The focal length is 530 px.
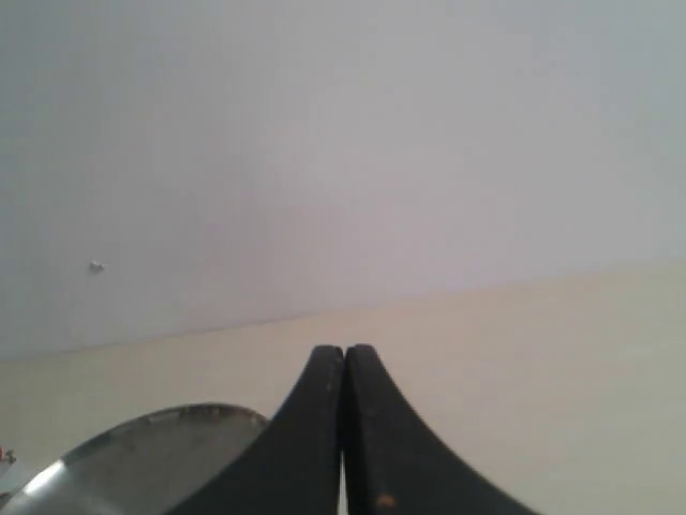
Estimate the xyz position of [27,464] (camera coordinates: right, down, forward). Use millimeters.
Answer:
(-304, 220, 515)

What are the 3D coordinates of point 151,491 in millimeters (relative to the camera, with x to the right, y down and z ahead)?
(-156, 210, 439)

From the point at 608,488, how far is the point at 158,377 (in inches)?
18.72

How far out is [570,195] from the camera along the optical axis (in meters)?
0.58

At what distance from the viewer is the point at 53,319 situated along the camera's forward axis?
2.371 ft

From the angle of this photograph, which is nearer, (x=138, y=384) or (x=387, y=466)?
(x=387, y=466)

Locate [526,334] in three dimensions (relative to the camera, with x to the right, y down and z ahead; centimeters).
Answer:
(18.8, 9.9, 54.0)

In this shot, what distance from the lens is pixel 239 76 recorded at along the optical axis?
56.0 cm

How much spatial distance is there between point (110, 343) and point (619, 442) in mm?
623

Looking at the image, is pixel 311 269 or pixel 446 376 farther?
pixel 311 269

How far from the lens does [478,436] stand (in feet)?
1.38

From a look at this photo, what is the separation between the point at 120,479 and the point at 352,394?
445 millimetres

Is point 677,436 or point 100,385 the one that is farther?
point 100,385

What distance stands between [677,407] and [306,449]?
430 millimetres

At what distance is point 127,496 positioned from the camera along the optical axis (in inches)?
17.27

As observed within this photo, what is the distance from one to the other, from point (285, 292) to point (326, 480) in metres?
0.61

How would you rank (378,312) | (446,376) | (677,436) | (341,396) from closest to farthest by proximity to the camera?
(341,396)
(677,436)
(446,376)
(378,312)

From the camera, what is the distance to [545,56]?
524 mm

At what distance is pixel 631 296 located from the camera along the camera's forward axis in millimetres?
563

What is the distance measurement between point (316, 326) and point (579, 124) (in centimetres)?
37.1

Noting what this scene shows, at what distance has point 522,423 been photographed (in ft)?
1.39

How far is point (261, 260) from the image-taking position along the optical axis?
0.66 m

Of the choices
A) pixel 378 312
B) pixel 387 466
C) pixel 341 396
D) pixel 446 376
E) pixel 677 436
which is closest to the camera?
pixel 387 466
